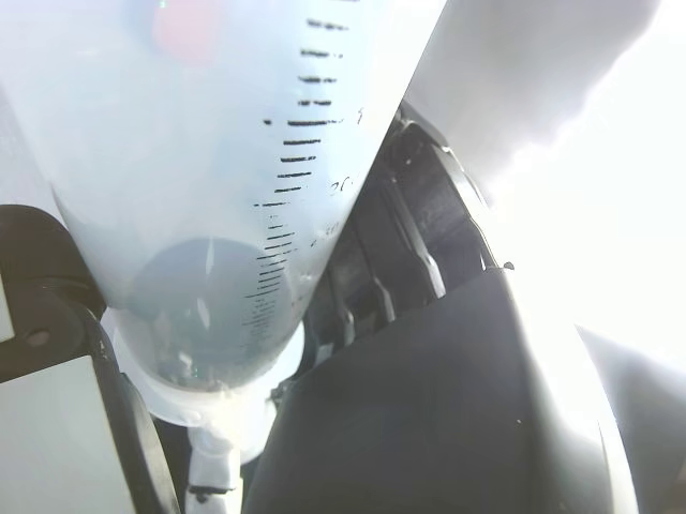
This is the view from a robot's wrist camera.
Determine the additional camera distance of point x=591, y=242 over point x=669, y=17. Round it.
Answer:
Around 17 cm.
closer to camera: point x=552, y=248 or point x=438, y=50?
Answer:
Point x=438, y=50.
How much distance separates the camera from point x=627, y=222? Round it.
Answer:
Around 41 cm.
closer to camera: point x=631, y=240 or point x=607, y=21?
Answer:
Point x=607, y=21.
